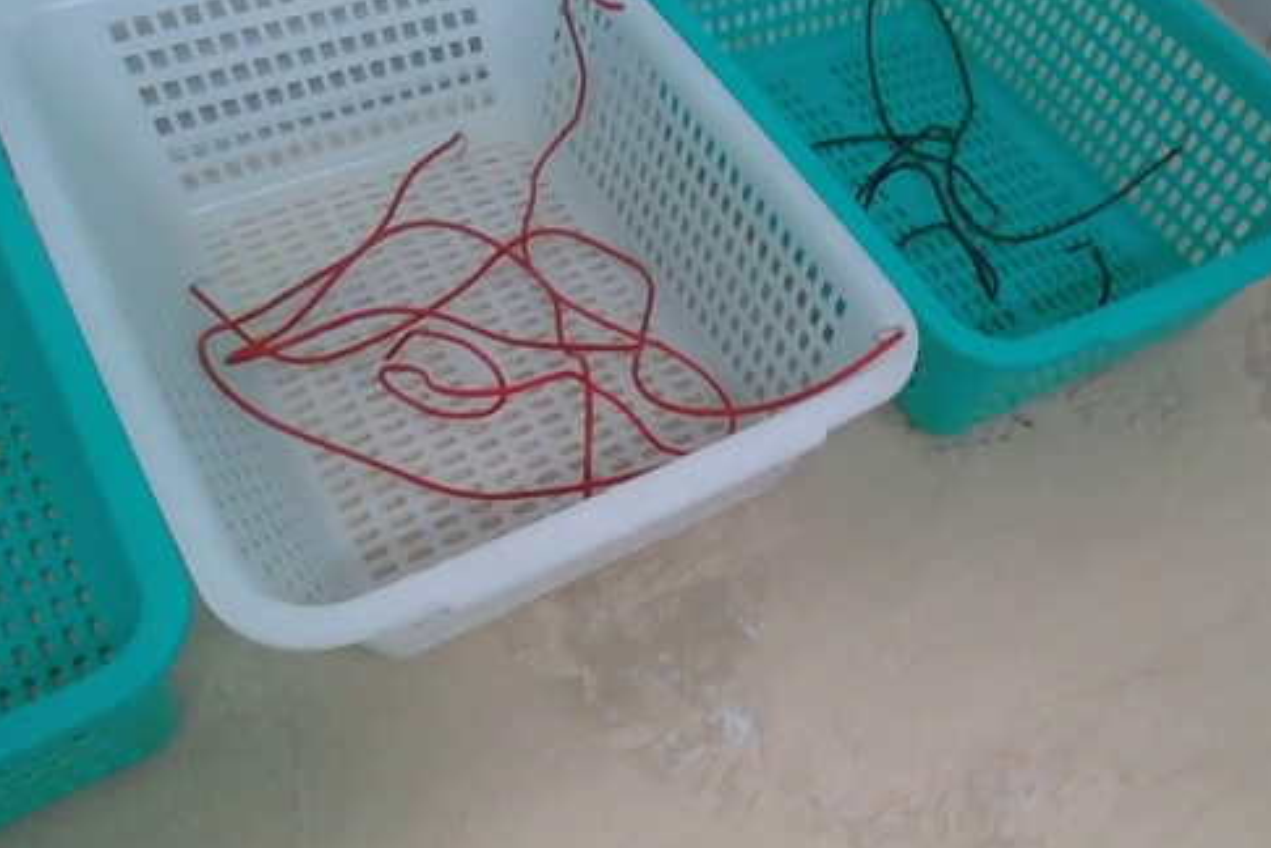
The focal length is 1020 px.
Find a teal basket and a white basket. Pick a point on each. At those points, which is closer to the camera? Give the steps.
Teal basket: pixel (1102, 69), depth ~ 56.7 cm
White basket: pixel (213, 124), depth ~ 48.5 cm
Comparison: 48.5 < 56.7
Closer to the camera: white basket
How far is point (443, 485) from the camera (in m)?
0.444
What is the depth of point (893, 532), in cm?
46.7
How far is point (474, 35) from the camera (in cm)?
52.6
